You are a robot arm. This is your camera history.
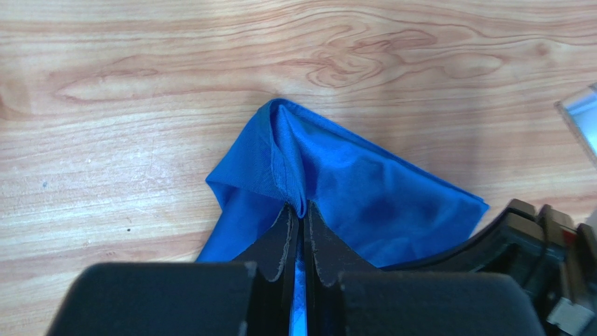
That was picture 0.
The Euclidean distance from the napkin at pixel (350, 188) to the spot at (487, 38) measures thirteen centimetres.
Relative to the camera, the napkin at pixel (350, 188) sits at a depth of nineteen centimetres.
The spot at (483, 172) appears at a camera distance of twenty-one centimetres.
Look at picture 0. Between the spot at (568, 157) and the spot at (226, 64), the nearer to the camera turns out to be the spot at (226, 64).
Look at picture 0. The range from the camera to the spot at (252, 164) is seventeen centimetres.
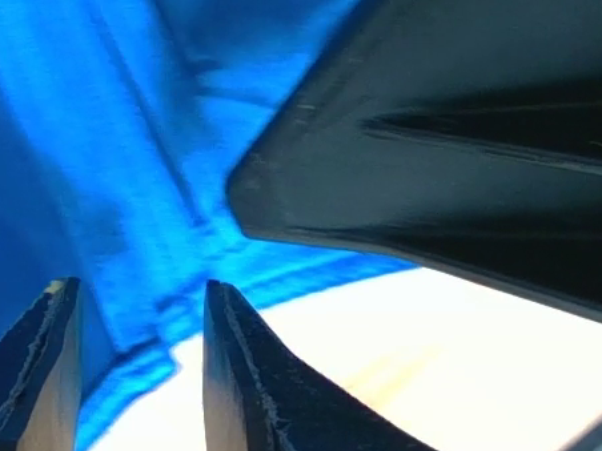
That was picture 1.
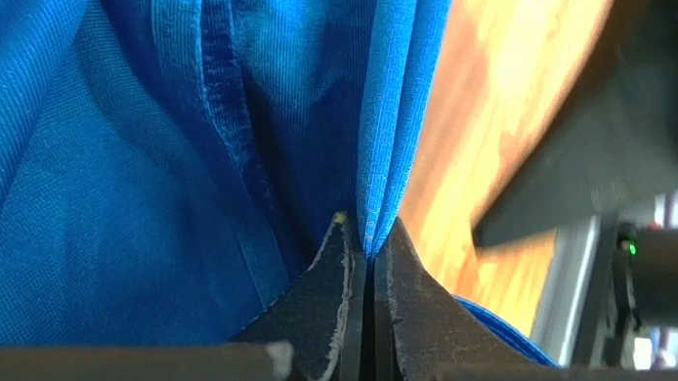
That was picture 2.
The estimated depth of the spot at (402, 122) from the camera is fourteen centimetres.
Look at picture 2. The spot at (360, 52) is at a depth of fourteen centimetres.
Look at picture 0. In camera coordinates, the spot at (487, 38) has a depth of nineteen centimetres.
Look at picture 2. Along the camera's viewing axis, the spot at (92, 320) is twelve centimetres out.
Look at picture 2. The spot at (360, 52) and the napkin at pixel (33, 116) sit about seven centimetres from each other.
